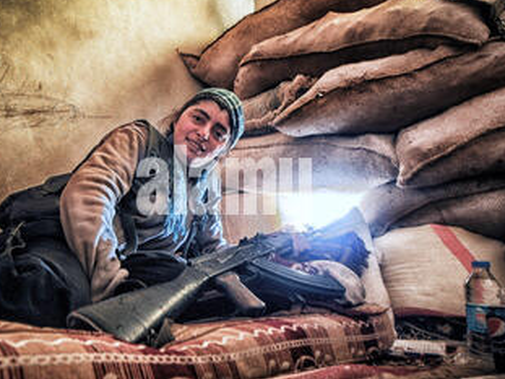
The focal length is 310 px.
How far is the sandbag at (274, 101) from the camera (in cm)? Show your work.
Edges: (244, 113), (316, 79)
Actual size ≈ 39.2 cm
Size in pixels = sqrt((316 - 244)^2 + (113 - 79)^2) = 80 px
Distance from the camera = focal length * actual size / size in pixels = 310 * 39.2 / 80 = 151.9 cm
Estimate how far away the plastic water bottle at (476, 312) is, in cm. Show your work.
Edges: (482, 260), (484, 359)
Actual size ≈ 23.0 cm
Size in pixels = sqrt((484 - 482)^2 + (359 - 260)^2) = 99 px
Distance from the camera = focal length * actual size / size in pixels = 310 * 23.0 / 99 = 72.0 cm
